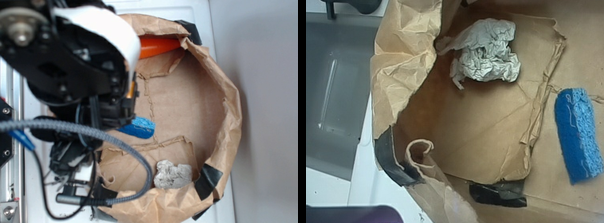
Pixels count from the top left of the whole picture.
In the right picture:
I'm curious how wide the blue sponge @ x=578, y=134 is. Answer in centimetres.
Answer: 3.0 centimetres
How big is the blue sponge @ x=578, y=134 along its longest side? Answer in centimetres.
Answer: 6.8 centimetres
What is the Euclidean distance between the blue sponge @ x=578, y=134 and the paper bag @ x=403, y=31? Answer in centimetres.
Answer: 13.3 centimetres
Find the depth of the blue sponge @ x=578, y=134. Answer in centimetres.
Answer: 19.0 centimetres
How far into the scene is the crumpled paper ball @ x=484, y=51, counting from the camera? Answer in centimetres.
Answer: 20.8 centimetres
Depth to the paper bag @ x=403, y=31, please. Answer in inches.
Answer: 5.3 inches
